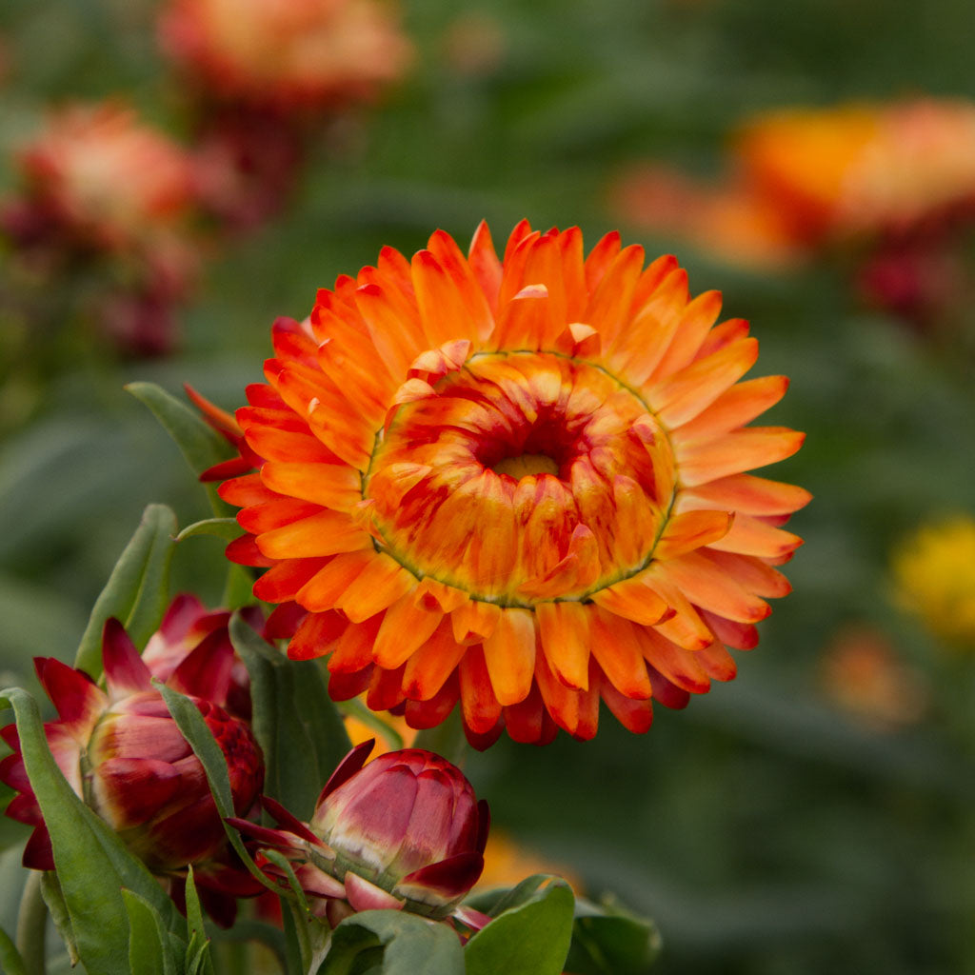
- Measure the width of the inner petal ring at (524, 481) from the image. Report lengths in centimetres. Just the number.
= 2.9
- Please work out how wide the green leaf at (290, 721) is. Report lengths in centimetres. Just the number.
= 0.8
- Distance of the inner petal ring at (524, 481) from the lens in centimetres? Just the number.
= 18.1
